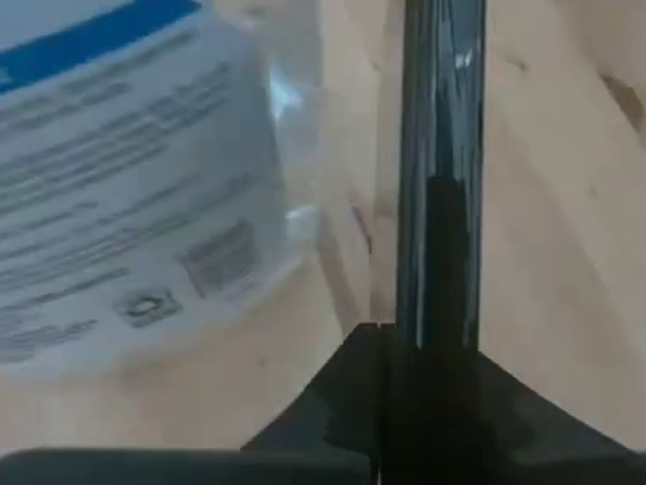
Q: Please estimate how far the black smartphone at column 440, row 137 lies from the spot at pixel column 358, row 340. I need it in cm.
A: They're about 4.3 centimetres apart.
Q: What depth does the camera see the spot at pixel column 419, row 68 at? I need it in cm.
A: 6.3 centimetres, roughly.
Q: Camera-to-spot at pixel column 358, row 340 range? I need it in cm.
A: That's 9.2 centimetres.
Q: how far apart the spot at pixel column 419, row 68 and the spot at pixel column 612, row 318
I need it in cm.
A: 13.7 centimetres or so.
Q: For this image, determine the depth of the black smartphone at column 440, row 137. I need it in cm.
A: 6.2 centimetres, roughly.
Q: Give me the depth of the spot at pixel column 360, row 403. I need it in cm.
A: About 6.7 centimetres from the camera.
